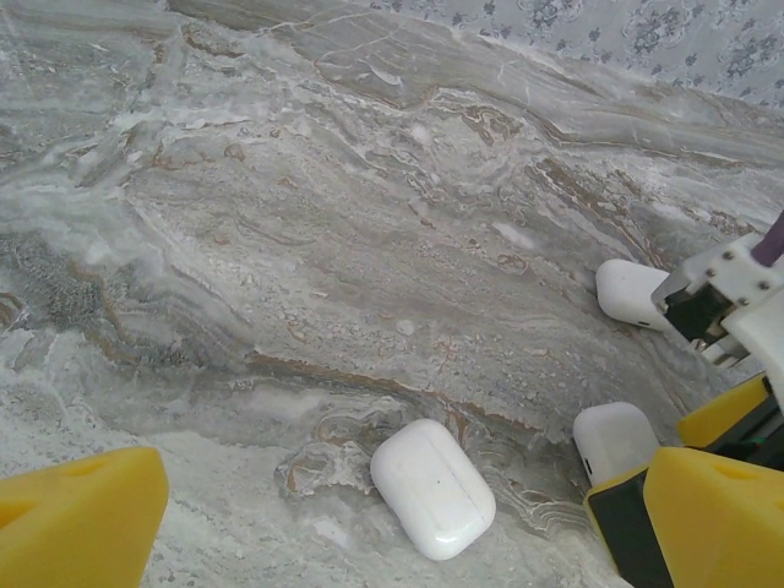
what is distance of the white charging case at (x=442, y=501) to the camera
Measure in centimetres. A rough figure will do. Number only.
22
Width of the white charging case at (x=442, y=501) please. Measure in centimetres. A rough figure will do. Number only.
6
